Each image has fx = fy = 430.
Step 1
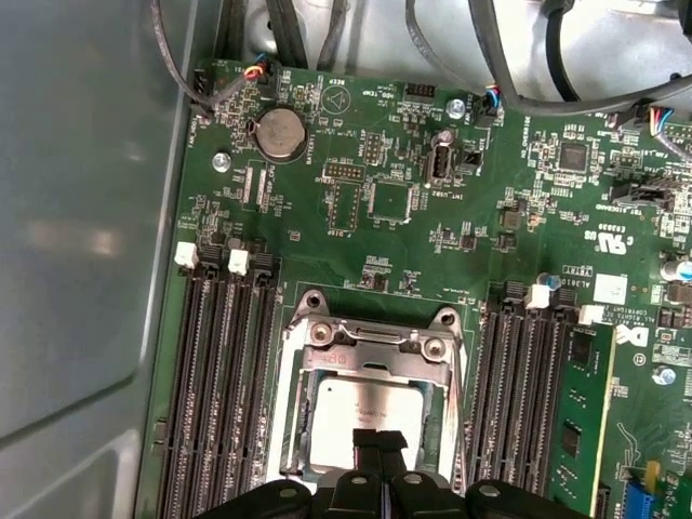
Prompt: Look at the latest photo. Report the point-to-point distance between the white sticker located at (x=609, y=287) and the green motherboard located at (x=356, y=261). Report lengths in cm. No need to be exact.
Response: The distance is about 11 cm.

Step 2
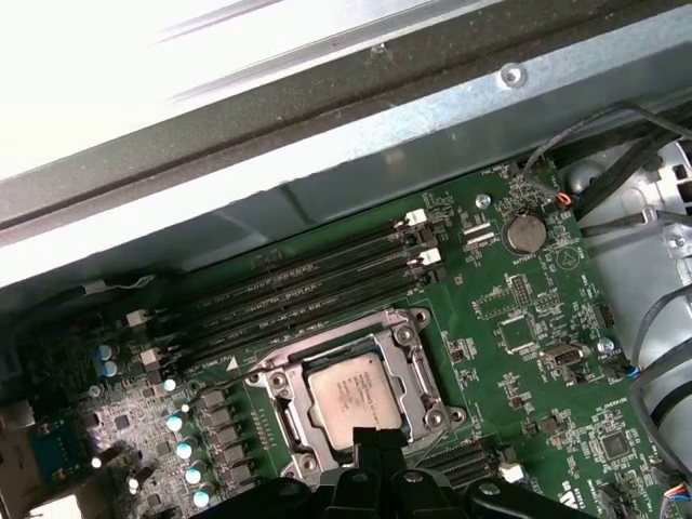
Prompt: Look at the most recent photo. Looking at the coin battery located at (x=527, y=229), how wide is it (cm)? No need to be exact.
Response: Probably around 2 cm.

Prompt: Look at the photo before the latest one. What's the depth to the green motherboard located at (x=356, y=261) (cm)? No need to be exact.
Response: Its depth is about 18 cm.

